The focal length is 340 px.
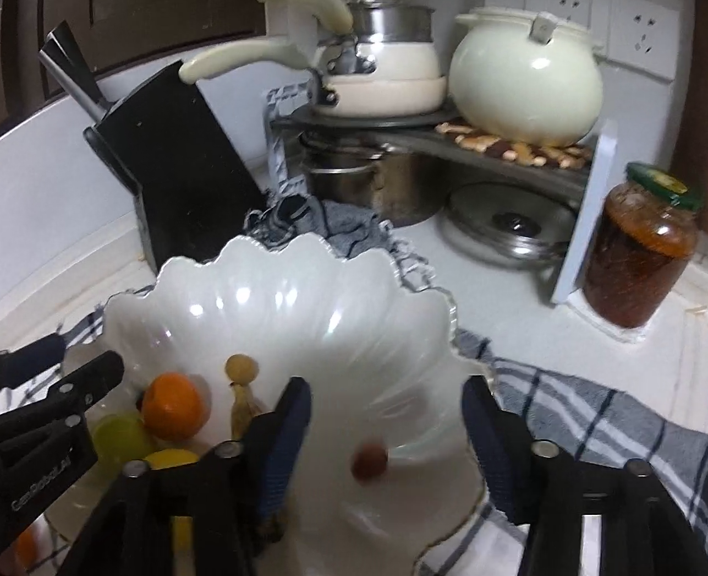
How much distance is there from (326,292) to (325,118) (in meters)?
0.21

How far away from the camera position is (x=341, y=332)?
25.7 cm

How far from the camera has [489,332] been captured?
0.27 meters

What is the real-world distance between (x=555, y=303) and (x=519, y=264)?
0.221ft

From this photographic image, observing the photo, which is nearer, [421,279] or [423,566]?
[423,566]

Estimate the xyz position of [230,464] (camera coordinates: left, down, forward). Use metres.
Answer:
(0.031, 0.043, 0.071)

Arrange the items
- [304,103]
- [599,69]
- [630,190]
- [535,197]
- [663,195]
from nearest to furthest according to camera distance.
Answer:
[663,195]
[630,190]
[599,69]
[535,197]
[304,103]

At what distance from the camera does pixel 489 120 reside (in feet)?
0.89

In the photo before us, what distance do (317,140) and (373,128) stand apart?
0.08 meters

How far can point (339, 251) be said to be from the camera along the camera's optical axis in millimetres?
350

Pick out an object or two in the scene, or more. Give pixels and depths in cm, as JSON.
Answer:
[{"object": "blurred red fruit", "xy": [370, 461], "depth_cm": 17.8}]

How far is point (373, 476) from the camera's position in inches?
6.93

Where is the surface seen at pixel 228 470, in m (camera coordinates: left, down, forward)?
(0.031, 0.043, 0.069)

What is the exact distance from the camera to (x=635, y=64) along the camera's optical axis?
21.3 centimetres

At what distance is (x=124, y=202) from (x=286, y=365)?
33.4 centimetres

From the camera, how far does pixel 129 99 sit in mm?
232

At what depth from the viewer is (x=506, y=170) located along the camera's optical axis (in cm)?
24.1

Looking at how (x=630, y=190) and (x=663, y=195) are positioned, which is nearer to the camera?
(x=663, y=195)
